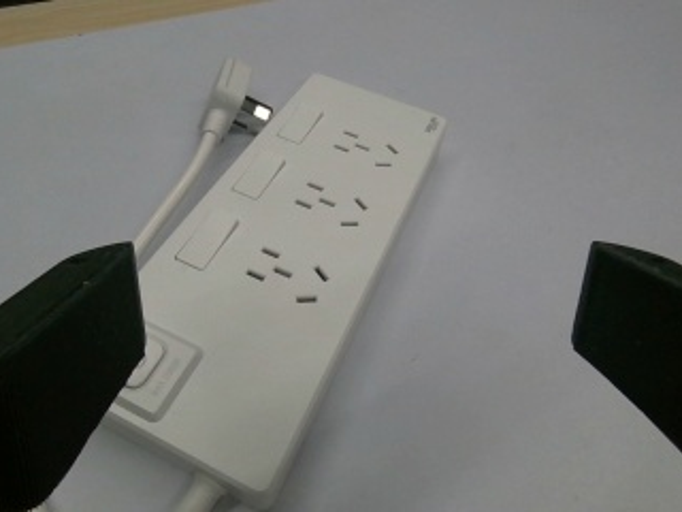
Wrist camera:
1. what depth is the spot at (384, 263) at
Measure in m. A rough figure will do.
approx. 0.21 m
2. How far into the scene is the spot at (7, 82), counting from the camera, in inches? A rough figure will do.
approx. 11 in
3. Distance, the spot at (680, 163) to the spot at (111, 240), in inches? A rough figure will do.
approx. 13 in
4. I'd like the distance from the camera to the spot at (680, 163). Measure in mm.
approx. 296 mm
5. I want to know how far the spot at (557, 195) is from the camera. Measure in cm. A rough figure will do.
approx. 26 cm
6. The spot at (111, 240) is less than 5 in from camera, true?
nope
